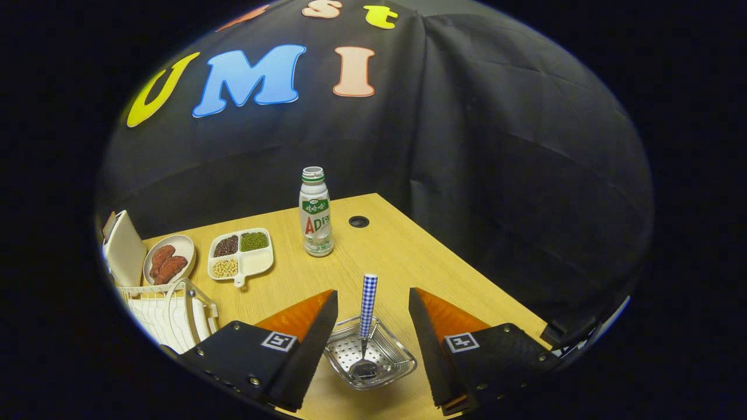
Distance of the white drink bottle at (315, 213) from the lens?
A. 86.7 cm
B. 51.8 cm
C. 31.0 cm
C
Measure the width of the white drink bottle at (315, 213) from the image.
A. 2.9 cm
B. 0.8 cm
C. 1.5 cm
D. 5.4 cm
D
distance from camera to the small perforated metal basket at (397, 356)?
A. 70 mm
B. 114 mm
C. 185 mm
C
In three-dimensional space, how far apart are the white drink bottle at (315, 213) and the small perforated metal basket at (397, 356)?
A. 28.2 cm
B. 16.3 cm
A
